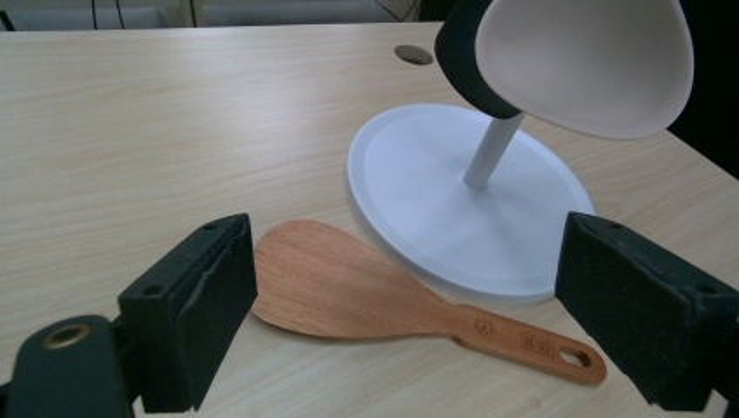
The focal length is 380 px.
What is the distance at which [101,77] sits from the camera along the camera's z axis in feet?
1.036

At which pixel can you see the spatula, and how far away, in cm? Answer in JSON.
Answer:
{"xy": [384, 305], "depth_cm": 22.1}

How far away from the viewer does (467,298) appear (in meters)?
0.240

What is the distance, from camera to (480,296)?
238 millimetres

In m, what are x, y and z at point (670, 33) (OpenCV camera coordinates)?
(0.122, -0.070, 0.151)

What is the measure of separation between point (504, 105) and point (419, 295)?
0.390 ft

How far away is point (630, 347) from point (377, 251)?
17.7 centimetres

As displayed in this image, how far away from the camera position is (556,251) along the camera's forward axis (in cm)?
27.1

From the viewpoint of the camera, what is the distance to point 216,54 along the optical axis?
1.214 feet

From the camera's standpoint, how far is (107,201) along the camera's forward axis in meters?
0.238

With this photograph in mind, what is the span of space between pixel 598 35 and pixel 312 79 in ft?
0.876

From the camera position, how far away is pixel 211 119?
306mm

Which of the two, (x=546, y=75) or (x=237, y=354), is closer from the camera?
(x=546, y=75)

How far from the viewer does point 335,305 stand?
21.5 cm

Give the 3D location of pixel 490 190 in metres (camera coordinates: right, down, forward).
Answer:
(0.097, -0.014, 0.300)

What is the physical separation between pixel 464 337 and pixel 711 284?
0.166 metres

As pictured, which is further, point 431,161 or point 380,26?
point 380,26

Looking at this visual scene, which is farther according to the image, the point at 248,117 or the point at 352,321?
the point at 248,117
